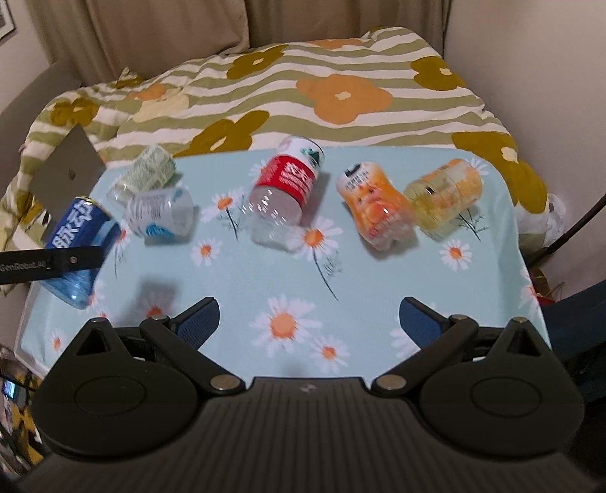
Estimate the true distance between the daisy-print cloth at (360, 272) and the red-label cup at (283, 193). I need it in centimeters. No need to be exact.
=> 11cm or so.
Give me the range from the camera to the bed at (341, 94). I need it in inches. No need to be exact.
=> It's about 31in away.
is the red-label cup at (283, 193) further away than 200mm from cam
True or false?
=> true
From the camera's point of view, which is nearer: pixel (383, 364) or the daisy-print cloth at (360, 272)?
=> The nearer one is pixel (383, 364).
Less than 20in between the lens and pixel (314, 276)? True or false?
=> true
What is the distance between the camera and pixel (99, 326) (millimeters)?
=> I'd say 72mm.
